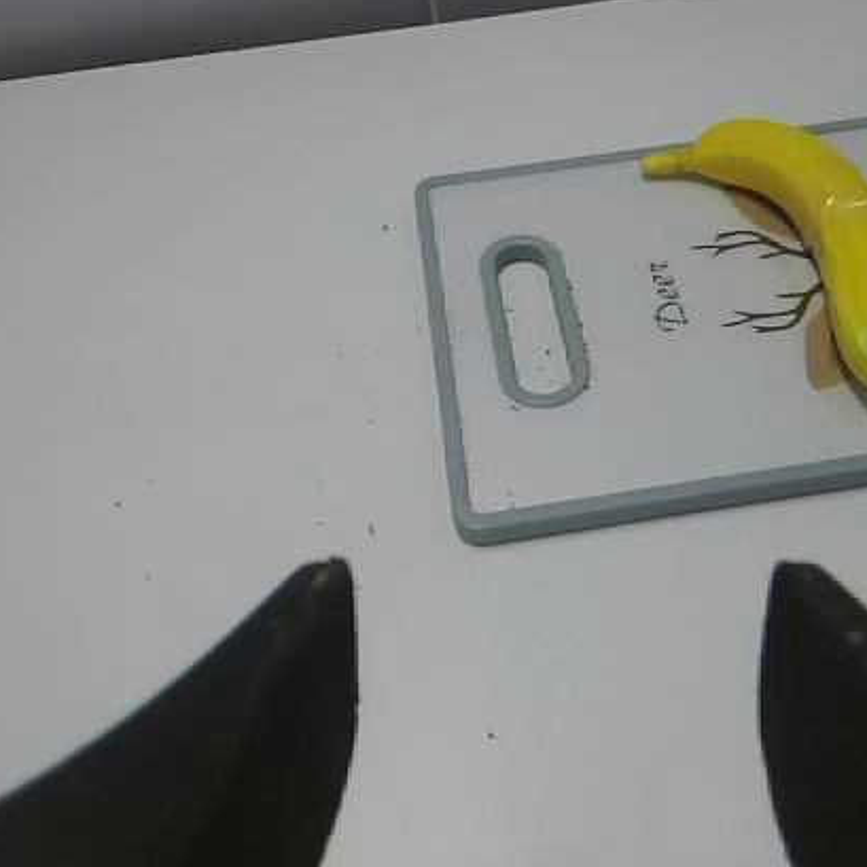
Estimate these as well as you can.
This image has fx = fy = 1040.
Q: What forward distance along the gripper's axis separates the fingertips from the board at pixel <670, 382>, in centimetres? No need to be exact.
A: 32 cm forward.
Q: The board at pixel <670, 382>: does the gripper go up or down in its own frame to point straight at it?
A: Go down.
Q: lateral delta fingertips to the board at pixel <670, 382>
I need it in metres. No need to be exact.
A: Something like 0.05 m right.
